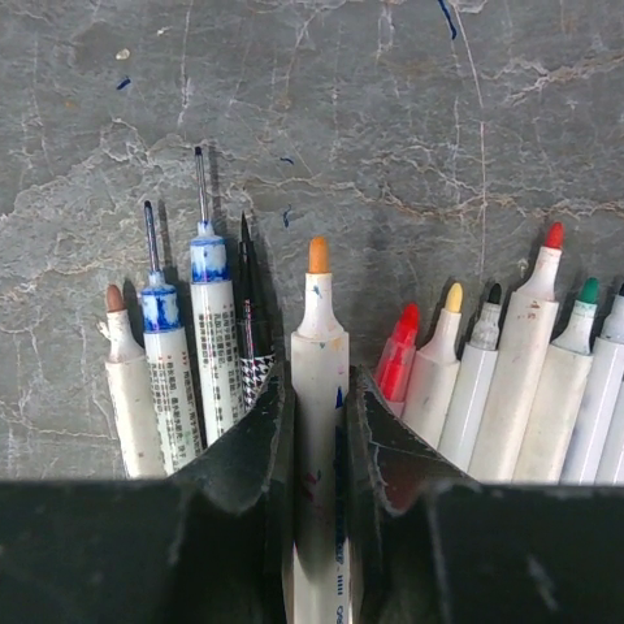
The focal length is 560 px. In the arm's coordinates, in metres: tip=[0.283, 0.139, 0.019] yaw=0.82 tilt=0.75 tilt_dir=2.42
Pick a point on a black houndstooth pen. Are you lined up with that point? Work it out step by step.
Black houndstooth pen: at (255, 341)
Spot straight below the gripper: (326, 367)
Offset right in the picture ≈ -0.019 m
Offset up in the picture ≈ 0.009 m
Picture right, in the arm's axes = (cos(yaw), sin(yaw)) = (cos(0.82), sin(0.82)) = (0.682, 0.731)
Picture up, in the arm's axes = (-sin(yaw), cos(yaw)) = (-0.731, 0.682)
Move = offset right × picture right + offset up × picture up = -0.019 × (0.682, 0.731) + 0.009 × (-0.731, 0.682) = (-0.020, -0.008) m
Goal = tip + move = (0.283, 0.139) + (-0.020, -0.008) = (0.263, 0.131) m
Distance to move = √((-0.020)² + (-0.008)²) = 0.022 m
Lined up (within 0.02 m)? 0.022 ≥ 0.02, so no
